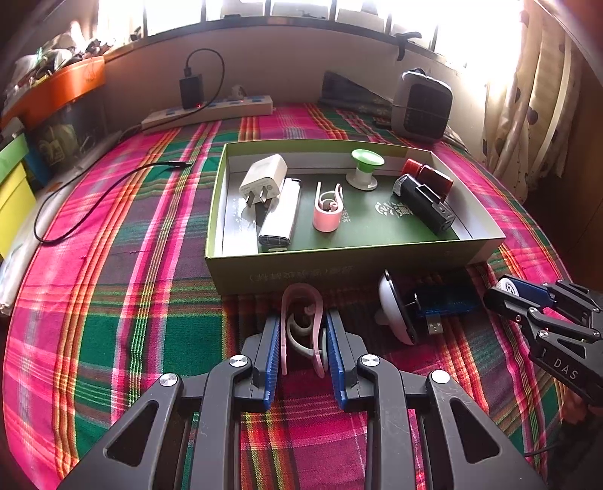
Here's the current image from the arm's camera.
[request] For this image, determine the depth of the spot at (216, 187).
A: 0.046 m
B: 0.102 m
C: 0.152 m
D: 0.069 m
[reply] C
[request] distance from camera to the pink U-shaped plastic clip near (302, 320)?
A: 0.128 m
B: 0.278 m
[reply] A
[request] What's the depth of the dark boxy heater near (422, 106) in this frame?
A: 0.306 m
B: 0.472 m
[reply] A
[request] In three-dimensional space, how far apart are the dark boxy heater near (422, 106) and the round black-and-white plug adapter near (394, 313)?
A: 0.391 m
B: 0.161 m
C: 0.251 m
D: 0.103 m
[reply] A
